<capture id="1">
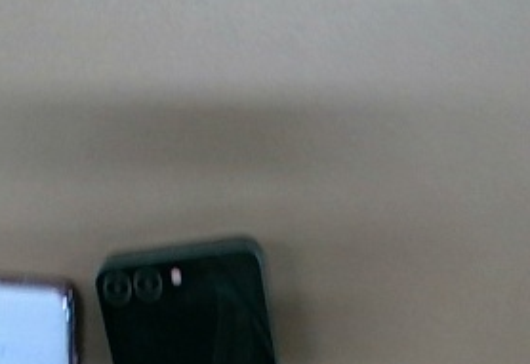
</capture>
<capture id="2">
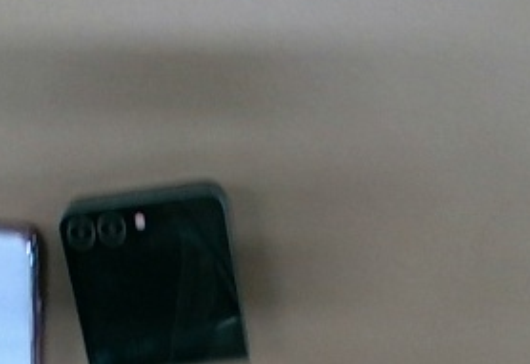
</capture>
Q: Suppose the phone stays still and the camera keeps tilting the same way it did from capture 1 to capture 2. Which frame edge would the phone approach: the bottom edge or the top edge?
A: the top edge
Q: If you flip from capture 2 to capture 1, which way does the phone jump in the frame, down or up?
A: down
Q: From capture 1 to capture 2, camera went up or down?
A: down
